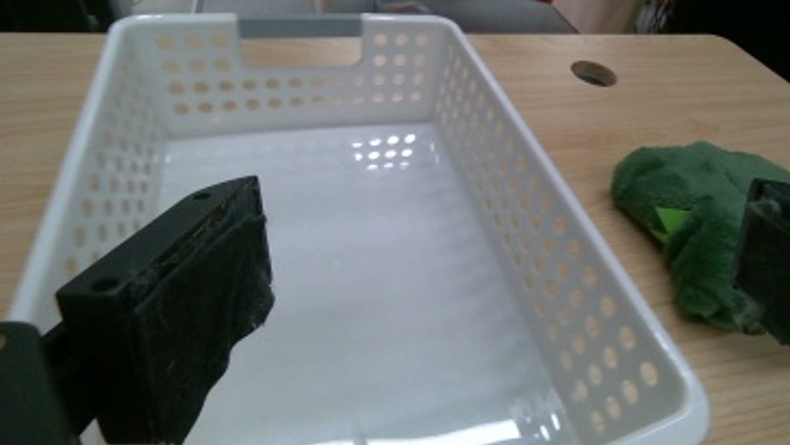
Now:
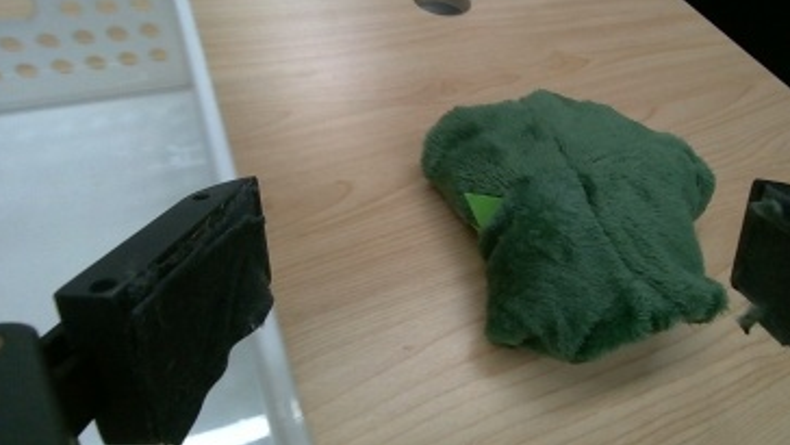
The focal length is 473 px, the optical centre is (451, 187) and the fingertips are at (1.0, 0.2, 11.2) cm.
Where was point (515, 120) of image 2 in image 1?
[691, 158]
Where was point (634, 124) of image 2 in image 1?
[783, 169]
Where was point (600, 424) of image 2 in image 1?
[775, 389]
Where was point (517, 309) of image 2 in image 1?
[712, 286]
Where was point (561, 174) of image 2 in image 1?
[735, 196]
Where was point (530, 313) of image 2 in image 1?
[723, 290]
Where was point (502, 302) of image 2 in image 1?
[697, 283]
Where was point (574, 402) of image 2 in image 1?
[751, 371]
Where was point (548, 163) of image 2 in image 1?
[723, 188]
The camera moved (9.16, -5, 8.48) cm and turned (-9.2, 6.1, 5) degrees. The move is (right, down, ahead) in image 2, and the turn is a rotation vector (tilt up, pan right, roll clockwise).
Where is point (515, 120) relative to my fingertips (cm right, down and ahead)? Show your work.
Match in image 1: (691, 158)
Lens distortion: small
Corrected for the turn = (691, 158) rotated by (9.2, -6.1, -5) degrees = (629, 65)
Shift in x = 629 - 515 = 114 px
Pixels from centre = 629 - 451 = 178 px
Depth = (focal length * move right - pixels from centre * move ahead) / shift = (473 * 9.16 - 178 * 8.48) / 114 = (4332.68 - 1509.44) / 114 = 2823.24 / 114 = 24.8 cm
Right of the camera = (x - centre x) * depth / focal length = (515 - 451) * 24.8 / 473 = 3.4 cm
Down from the camera = (y - centre y) * depth / focal length = (120 - 187) * 24.8 / 473 = -3.5 cm
From the fingertips = (right, down, depth) - fingertips = (3.4, -3.5, 24.8) - (1.0, 0.2, 11.2) = (2.4, -3.7, 13.6) cm
Would the fingertips close on that exact spot? no
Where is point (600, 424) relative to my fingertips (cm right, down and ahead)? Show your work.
Match in image 1: (775, 389)
Lens distortion: small
Corrected for the turn = (775, 389) rotated by (9.2, -6.1, -5) degrees = (704, 272)
Shift in y = 272 - 424 = -152 px
Pixels from centre = 272 - 187 = 85 px
Depth = (focal length * move down - pixels from centre * move ahead) / shift = (473 * (-5) - 85 * 8.48) / (-152) = (-2365 - 720.8) / (-152) = -3085.8 / (-152) = 20.3 cm
Right of the camera = (x - centre x) * depth / focal length = (600 - 451) * 20.3 / 473 = 6.4 cm
Down from the camera = (y - centre y) * depth / focal length = (424 - 187) * 20.3 / 473 = 10.2 cm
From the fingertips = (right, down, depth) - fingertips = (6.4, 10.2, 20.3) - (1.0, 0.2, 11.2) = (5.4, 10.0, 9.1) cm
Would the fingertips close on that exact spot? no
